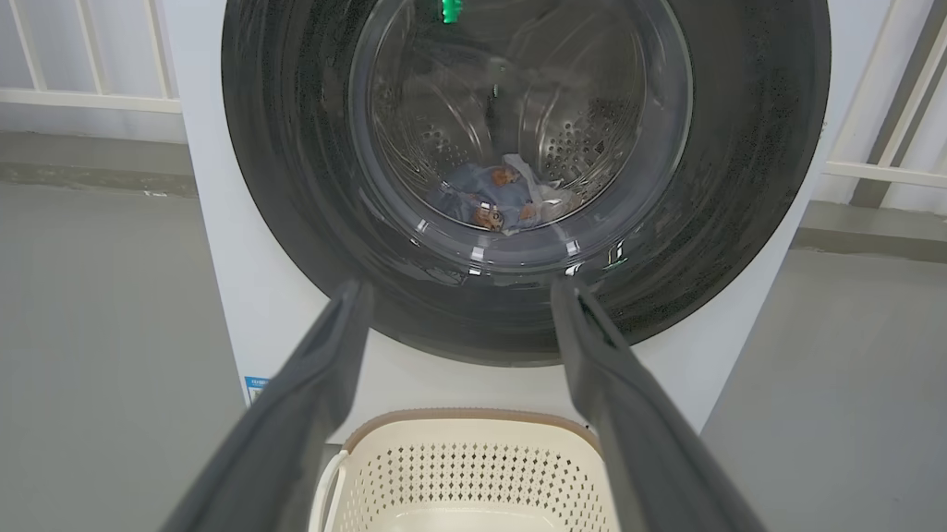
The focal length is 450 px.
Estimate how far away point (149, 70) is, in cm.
111.9
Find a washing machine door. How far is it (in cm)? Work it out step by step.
Position in the image: (290, 120)
Endpoints: (228, 127), (819, 127)
Apparent size = 819 - 228 = 591 px
Real size ~ 46.7 cm
Distance from the camera = focal length * real size / apparent size = 450 * 46.7 / 591 = 35.6 cm
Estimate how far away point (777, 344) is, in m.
0.869
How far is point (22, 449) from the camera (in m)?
0.540
